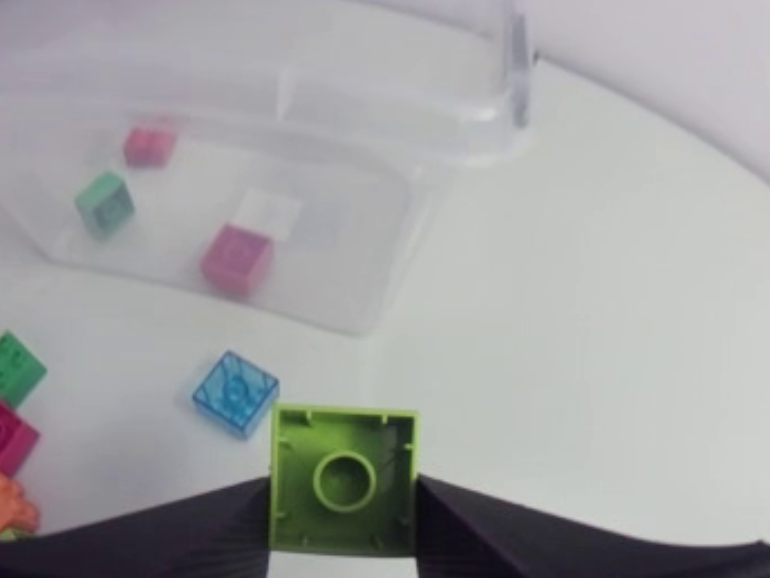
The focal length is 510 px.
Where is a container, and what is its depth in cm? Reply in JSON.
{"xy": [332, 88], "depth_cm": 12.4}
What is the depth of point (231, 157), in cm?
17.0
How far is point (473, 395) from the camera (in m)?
0.278
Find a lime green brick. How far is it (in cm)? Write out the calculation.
Pixel: (341, 449)
Opposite edges: (340, 555), (344, 407)
Size in the image = sqrt((344 - 340)**2 + (555 - 407)**2) = 148 px
Real size ~ 3.0 cm
Depth = focal length * real size / size in the image = 510 * 3.0 / 148 = 10.3 cm
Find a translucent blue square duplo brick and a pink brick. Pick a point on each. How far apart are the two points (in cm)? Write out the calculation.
Translucent blue square duplo brick: at (238, 393), depth ~ 24.8 cm
Pink brick: at (238, 256), depth ~ 24.2 cm
Gap across the image ~ 6.7 cm
Depth gap = 24.8 - 24.2 = 0.6 cm
Total distance = sqrt(gap across the image**2 + depth gap**2) = sqrt(6.7**2 + 0.6**2) = 6.7 cm
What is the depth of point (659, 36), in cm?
38.5
